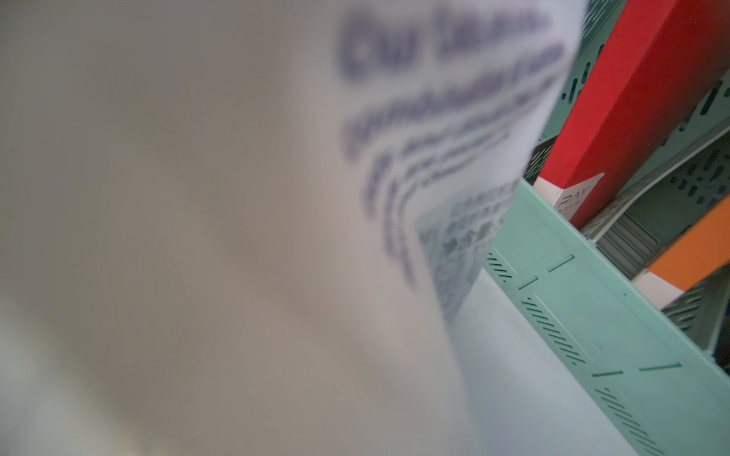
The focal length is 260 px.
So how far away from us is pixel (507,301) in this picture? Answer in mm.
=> Looks like 247 millimetres.
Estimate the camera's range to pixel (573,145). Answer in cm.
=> Close to 16.8 centimetres.
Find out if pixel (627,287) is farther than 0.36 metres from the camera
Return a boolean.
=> false
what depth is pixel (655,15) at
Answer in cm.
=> Approximately 12.3 centimetres.
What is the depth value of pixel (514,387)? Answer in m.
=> 0.207 metres, roughly.
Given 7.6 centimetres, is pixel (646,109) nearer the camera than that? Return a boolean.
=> false
